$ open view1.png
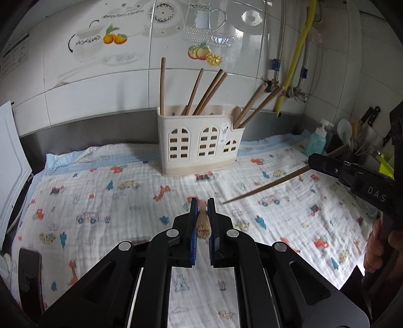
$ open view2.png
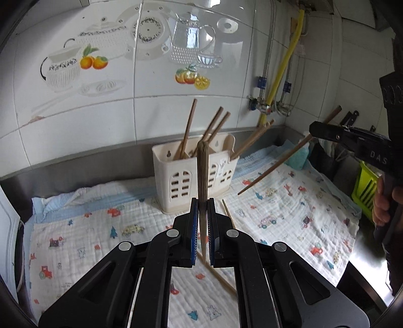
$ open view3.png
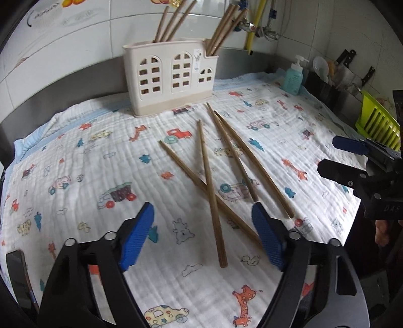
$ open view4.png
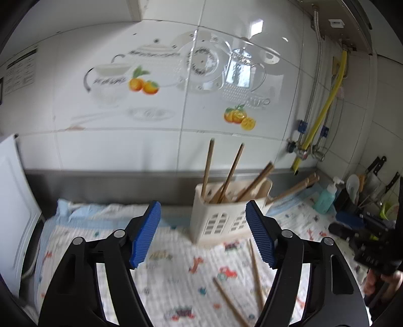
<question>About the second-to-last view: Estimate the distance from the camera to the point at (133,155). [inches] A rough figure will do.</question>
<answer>8</answer>
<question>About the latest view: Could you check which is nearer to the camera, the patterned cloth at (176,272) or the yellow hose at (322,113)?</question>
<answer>patterned cloth</answer>
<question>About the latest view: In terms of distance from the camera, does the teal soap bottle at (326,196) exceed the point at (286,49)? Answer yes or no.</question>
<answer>Yes.</answer>
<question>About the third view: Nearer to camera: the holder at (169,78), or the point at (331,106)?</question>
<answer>holder at (169,78)</answer>
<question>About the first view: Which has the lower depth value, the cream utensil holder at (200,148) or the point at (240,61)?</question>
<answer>cream utensil holder at (200,148)</answer>
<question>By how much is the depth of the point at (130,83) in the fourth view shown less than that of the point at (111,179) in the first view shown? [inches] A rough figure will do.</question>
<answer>2</answer>
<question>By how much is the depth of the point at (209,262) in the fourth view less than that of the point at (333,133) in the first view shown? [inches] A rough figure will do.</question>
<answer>6</answer>
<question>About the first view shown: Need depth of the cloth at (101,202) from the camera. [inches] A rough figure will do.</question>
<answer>10</answer>
